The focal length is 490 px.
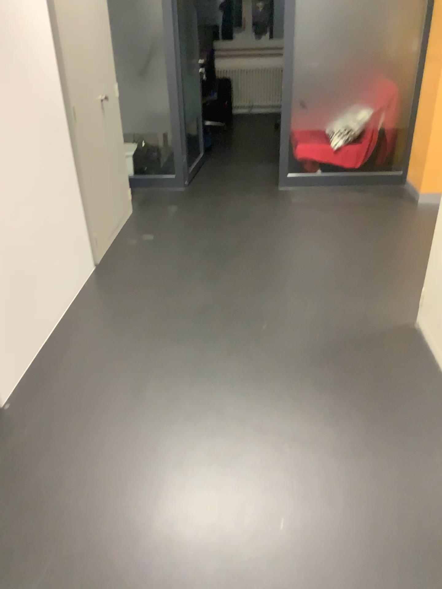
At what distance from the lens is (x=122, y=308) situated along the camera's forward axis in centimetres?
278

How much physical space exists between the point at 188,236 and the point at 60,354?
5.15 feet

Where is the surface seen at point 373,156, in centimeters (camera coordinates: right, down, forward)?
(140, -120, 444)

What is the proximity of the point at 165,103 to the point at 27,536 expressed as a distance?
144 inches

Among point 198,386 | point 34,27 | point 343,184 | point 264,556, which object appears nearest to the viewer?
point 264,556

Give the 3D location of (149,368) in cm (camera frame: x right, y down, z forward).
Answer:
(-33, 38, 230)

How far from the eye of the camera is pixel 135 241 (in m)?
3.62

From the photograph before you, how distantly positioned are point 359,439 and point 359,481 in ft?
0.64

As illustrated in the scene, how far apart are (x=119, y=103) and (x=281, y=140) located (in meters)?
1.50

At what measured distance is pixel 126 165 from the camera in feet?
13.8

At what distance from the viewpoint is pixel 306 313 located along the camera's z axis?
2686 mm

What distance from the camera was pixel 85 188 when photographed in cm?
304

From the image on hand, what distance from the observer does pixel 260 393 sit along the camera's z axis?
6.93 feet

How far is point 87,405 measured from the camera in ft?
6.82

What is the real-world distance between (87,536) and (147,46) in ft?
12.7

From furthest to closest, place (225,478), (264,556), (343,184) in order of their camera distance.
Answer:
(343,184) → (225,478) → (264,556)

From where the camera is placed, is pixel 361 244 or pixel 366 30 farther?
pixel 366 30

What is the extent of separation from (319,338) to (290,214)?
1831mm

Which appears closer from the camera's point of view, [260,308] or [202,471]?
[202,471]

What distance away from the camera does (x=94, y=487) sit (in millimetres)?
1700

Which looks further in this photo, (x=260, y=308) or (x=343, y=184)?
(x=343, y=184)

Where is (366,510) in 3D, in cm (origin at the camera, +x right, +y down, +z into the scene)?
(48, 73, 159)

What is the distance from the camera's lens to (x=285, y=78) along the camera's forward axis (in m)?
4.13
